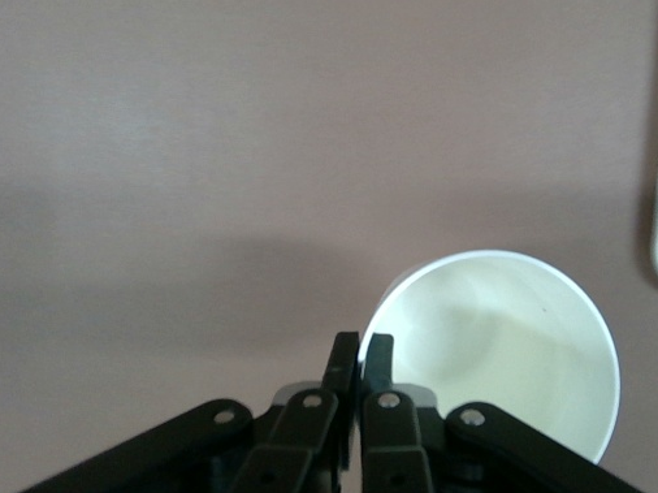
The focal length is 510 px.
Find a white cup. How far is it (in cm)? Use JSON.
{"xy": [489, 327], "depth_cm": 21.8}
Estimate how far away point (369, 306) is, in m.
0.325
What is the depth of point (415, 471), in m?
0.087
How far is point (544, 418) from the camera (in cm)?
18.8
